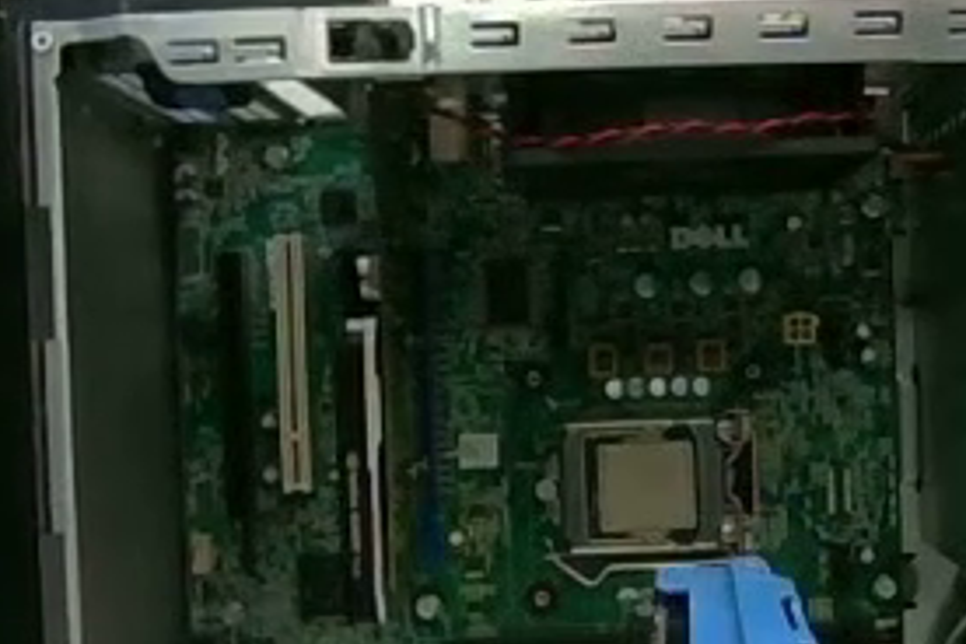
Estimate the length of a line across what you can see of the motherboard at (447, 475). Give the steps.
True span ≈ 24.1 cm
Endpoints: (186, 484), (896, 461)
Span in the image = √((896 − 186)² + (484 − 461)²) = 710 px
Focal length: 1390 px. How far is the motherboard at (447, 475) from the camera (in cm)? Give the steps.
Distance from the camera = focal length × true span ÷ span in the image = 1390 × 24.1 ÷ 710 = 47.2 cm
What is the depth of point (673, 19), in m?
0.32
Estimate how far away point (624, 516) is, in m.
0.47
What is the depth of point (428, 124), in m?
0.45
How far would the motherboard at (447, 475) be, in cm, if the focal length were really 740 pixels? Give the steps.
Distance from the camera = focal length × true span ÷ span in the image = 740 × 24.1 ÷ 710 = 25.1 cm
